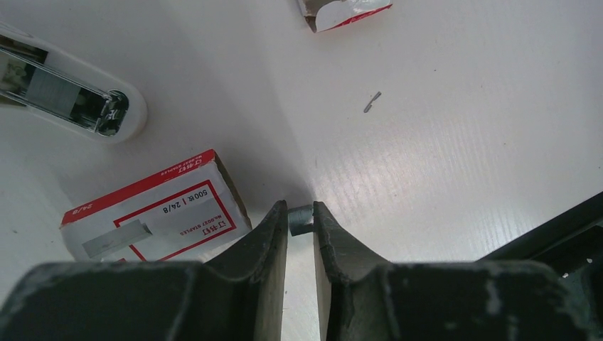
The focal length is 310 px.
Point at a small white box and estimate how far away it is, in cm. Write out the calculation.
Position in the image: (172, 216)
Endpoints: (76, 259), (235, 191)
Size in pixels = sqrt((235 - 76)^2 + (259 - 191)^2) = 173 px
True size ≈ 6.9 cm
Depth = focal length * true size / size in pixels = 310 * 6.9 / 173 = 12.4 cm
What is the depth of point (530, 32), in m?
0.15
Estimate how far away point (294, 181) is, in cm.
15.1
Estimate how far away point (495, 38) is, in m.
0.15
